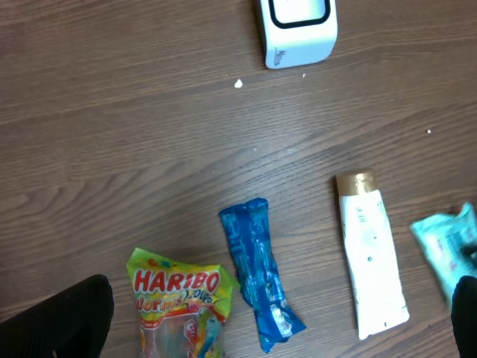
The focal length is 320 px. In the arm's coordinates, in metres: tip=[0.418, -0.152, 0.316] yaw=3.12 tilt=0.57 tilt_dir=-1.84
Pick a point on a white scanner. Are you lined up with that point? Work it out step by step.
White scanner: at (299, 21)
Where the gripper would land: (237, 231)
Offset right in the image ≈ 0.064 m
Offset up in the image ≈ 0.244 m
Image right, in the arm's axes = (cos(yaw), sin(yaw)) = (cos(3.12), sin(3.12)) = (-1.000, 0.022)
Image up, in the arm's axes = (-sin(yaw), cos(yaw)) = (-0.022, -1.000)
Move = offset right * image right + offset up * image up = 0.064 * (-1.000, 0.022) + 0.244 * (-0.022, -1.000) = (-0.069, -0.243) m
New position = tip + move = (0.418, -0.152) + (-0.069, -0.243) = (0.349, -0.395) m
Distance to move = sqrt((-0.069)^2 + (-0.243)^2) = 0.253 m
Lined up (within 0.02 m)? 0.253 >= 0.02, so no
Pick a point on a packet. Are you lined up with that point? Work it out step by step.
Packet: at (182, 289)
Where the gripper would land: (237, 231)
Offset right in the image ≈ -0.061 m
Offset up in the image ≈ -0.064 m
Image right, in the arm's axes = (cos(yaw), sin(yaw)) = (cos(3.12), sin(3.12)) = (-1.000, 0.022)
Image up, in the arm's axes = (-sin(yaw), cos(yaw)) = (-0.022, -1.000)
Move = offset right * image right + offset up * image up = -0.061 * (-1.000, 0.022) + (-0.064) * (-0.022, -1.000) = (0.062, 0.063) m
New position = tip + move = (0.418, -0.152) + (0.062, 0.063) = (0.480, -0.089) m
Distance to move = sqrt(0.062^2 + 0.063^2) = 0.088 m
Lined up (within 0.02 m)? 0.088 >= 0.02, so no
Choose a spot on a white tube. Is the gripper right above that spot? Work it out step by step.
White tube: at (381, 304)
Where the gripper would land: (237, 231)
Offset right in the image ≈ 0.184 m
Offset up in the image ≈ -0.094 m
Image right, in the arm's axes = (cos(yaw), sin(yaw)) = (cos(3.12), sin(3.12)) = (-1.000, 0.022)
Image up, in the arm's axes = (-sin(yaw), cos(yaw)) = (-0.022, -1.000)
Move = offset right * image right + offset up * image up = 0.184 * (-1.000, 0.022) + (-0.094) * (-0.022, -1.000) = (-0.182, 0.098) m
New position = tip + move = (0.418, -0.152) + (-0.182, 0.098) = (0.236, -0.054) m
Distance to move = sqrt((-0.182)^2 + 0.098^2) = 0.207 m
Lined up (within 0.02 m)? 0.207 >= 0.02, so no
